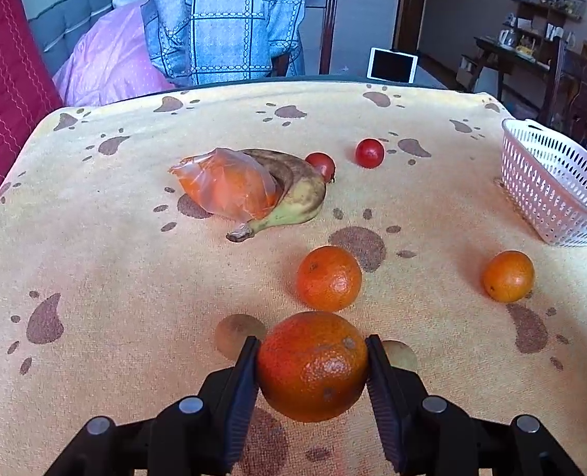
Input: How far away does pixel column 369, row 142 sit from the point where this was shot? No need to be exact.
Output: About 301 millimetres.
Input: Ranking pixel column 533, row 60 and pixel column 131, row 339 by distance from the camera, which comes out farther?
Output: Pixel column 533, row 60.
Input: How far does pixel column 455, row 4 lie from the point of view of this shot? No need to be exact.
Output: About 3079 millimetres.
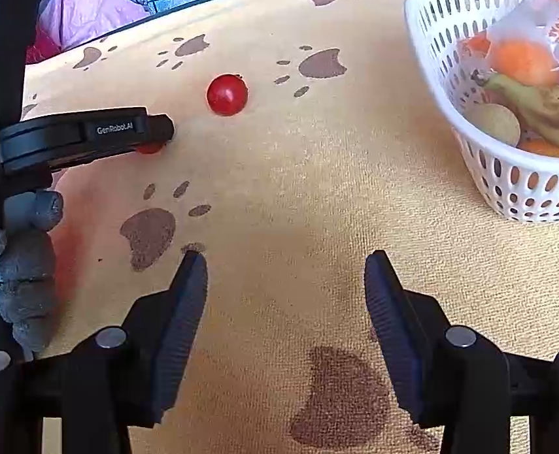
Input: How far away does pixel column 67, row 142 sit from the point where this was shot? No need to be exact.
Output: About 158 millimetres.
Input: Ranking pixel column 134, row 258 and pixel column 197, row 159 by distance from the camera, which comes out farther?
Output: Pixel column 197, row 159.
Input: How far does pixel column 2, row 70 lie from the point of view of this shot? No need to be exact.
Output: About 140 millimetres.
